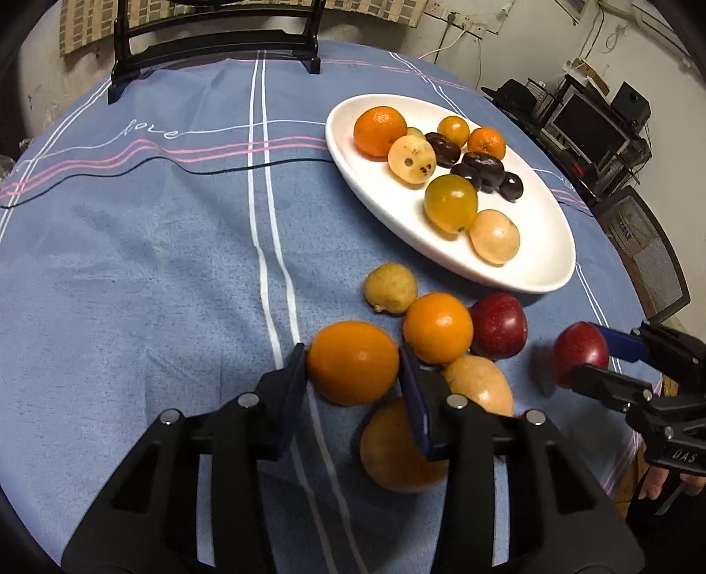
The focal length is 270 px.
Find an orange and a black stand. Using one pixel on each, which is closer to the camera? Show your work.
Orange: pixel (351, 357), depth ≈ 9.9 cm
Black stand: pixel (302, 50), depth ≈ 34.6 cm
Comparison: 9.9 < 34.6
Closer to the camera: orange
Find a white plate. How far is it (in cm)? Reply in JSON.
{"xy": [542, 266], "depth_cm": 19.4}
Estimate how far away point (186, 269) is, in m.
0.124
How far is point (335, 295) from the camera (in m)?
0.145
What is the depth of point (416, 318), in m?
0.126
